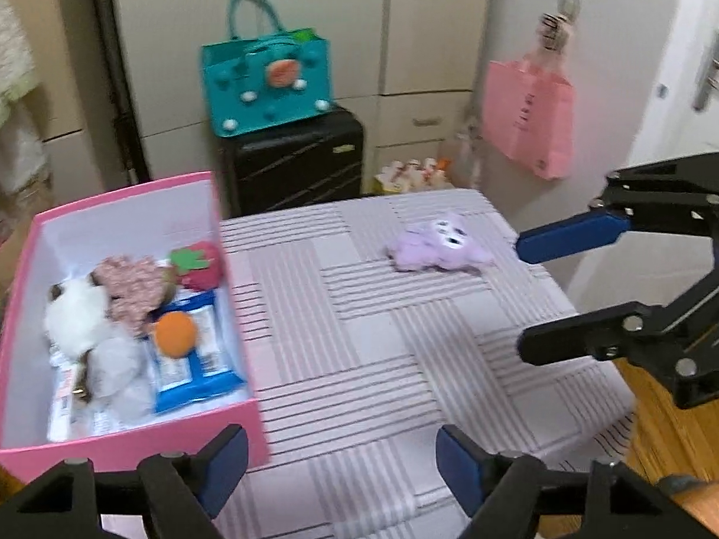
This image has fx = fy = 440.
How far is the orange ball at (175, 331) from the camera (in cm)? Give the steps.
True span: about 4.2 cm
Endpoints: (175, 311), (175, 358)
Span in pixels = 358 - 311 = 47 px
Distance = focal length * true span / span in pixels = 440 * 4.2 / 47 = 39.3 cm
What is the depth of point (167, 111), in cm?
98.9
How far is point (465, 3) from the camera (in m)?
1.009
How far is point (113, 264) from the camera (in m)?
0.423
